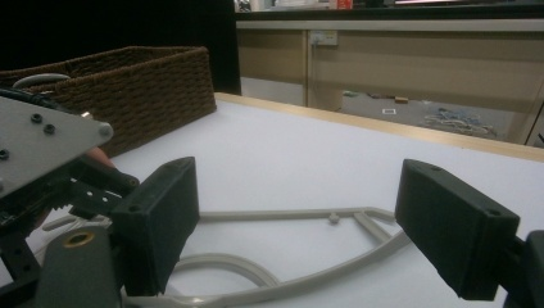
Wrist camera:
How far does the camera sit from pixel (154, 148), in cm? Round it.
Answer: 44 cm.
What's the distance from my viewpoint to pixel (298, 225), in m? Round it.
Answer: 0.27 m.
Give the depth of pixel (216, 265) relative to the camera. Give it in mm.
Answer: 238 mm.
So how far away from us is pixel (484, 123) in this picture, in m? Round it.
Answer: 1.77 m.
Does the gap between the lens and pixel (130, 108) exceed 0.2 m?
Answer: Yes.
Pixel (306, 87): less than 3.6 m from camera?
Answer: Yes.
